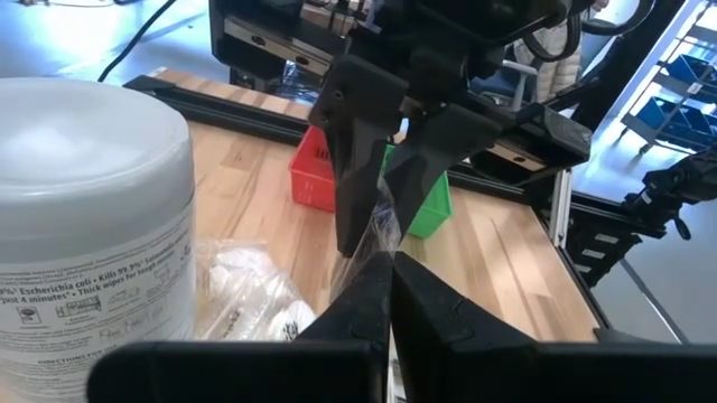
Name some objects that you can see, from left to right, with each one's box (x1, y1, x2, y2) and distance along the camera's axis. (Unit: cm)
white plastic canister: [0, 78, 195, 403], 13.4 cm
metal shelving rack: [621, 0, 717, 154], 341.8 cm
blue storage bin: [636, 97, 717, 150], 353.8 cm

